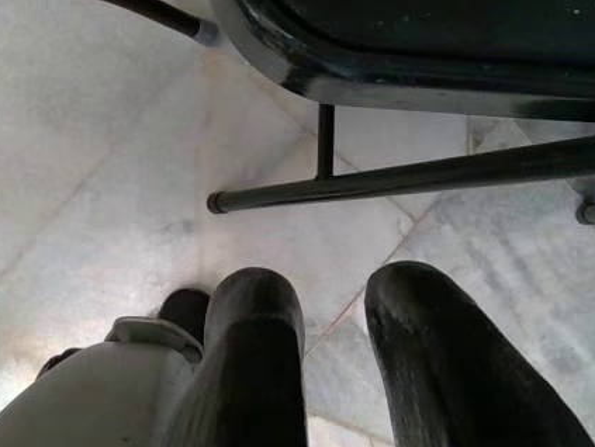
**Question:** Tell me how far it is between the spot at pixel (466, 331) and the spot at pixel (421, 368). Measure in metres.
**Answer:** 0.008m

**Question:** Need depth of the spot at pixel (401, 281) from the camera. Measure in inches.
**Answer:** 3.6in

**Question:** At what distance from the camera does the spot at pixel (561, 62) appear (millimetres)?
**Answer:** 233mm

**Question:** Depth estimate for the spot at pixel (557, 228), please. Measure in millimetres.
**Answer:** 673mm

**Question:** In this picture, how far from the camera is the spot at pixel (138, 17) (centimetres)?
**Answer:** 61.7cm

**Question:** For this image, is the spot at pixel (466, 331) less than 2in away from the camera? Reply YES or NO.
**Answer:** NO

